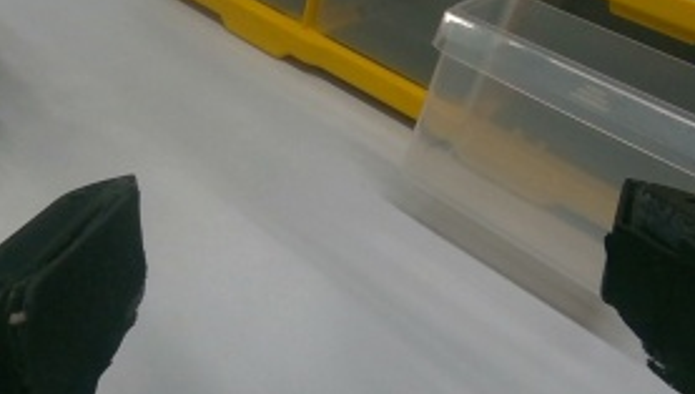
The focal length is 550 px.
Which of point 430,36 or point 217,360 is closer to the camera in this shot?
point 217,360

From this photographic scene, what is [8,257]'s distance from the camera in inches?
2.57

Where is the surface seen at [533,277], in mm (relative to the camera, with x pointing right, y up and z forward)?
(84, -36, 256)

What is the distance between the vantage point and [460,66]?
0.209 meters

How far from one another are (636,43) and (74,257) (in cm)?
23.8

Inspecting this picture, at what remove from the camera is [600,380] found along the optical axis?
217 millimetres

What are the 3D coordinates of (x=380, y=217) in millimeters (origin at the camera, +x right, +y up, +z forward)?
(15, -9, 261)

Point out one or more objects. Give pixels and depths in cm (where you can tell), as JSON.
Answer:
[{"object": "yellow organizer", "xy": [339, 51], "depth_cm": 33.8}, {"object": "clear plastic drawer", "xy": [588, 136]}]

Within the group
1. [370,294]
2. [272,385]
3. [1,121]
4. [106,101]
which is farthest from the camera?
[106,101]

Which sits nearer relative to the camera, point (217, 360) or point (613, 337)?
point (217, 360)

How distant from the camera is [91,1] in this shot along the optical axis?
36.6cm

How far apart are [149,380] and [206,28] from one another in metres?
0.272

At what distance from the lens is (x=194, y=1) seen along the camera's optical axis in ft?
1.330

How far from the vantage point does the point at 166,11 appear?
0.380m

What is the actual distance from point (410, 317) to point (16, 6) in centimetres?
31.5

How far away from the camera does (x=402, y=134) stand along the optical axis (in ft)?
1.071

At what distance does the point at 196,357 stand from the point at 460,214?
0.424ft

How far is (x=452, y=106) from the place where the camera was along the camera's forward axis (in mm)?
219
